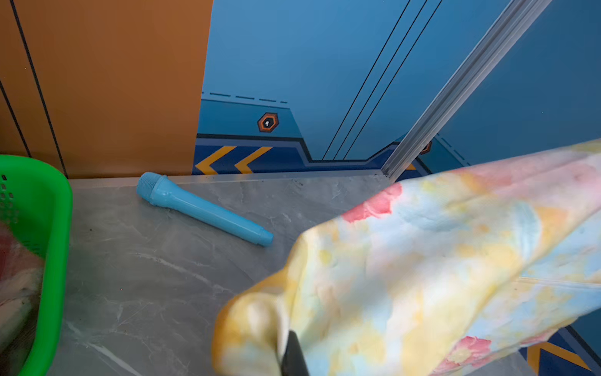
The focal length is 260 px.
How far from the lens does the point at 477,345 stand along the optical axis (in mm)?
148

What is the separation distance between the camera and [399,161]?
795mm

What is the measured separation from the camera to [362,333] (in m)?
0.102

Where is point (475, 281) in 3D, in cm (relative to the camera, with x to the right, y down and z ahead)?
(7.9, 4.0, 12.4)

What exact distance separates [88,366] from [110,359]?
0.067 feet

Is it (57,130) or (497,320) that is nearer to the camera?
(497,320)

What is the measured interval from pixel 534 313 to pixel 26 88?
0.537 m

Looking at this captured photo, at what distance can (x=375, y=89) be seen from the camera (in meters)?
0.578

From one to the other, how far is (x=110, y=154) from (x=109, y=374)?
307 millimetres

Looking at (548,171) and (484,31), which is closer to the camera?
(548,171)

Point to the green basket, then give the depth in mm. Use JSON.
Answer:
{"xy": [40, 212], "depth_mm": 294}

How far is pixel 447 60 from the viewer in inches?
24.11

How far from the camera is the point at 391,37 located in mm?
500

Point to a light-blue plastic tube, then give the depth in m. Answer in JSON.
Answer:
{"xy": [203, 208], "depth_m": 0.411}

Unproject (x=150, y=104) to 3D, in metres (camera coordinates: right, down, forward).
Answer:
(-0.233, -0.119, 0.384)

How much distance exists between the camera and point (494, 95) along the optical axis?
621 millimetres

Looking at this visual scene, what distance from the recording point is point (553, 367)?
55.1 cm

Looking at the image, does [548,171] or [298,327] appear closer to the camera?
[298,327]
